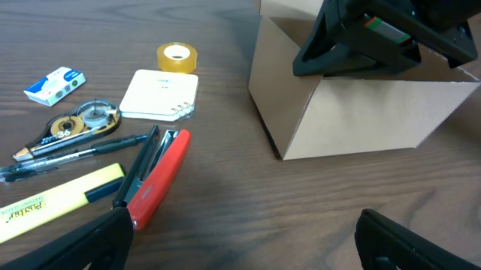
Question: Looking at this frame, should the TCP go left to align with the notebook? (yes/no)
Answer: Yes.

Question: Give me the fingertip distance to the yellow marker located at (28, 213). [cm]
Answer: I estimate 18.8 centimetres.

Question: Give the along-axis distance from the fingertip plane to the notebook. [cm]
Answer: The notebook: 20.7 centimetres.

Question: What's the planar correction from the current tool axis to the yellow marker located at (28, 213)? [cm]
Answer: It's 16.3 centimetres left and 6.4 centimetres down.

